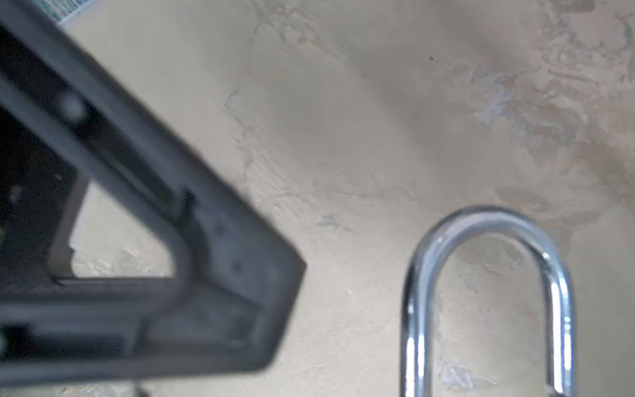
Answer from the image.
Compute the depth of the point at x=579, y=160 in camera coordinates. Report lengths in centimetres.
26.0
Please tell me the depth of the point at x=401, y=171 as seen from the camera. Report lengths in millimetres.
282
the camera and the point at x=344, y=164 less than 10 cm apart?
No
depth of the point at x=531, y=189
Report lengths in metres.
0.261
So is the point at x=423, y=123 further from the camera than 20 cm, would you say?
Yes
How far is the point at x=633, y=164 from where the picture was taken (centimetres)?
25.3
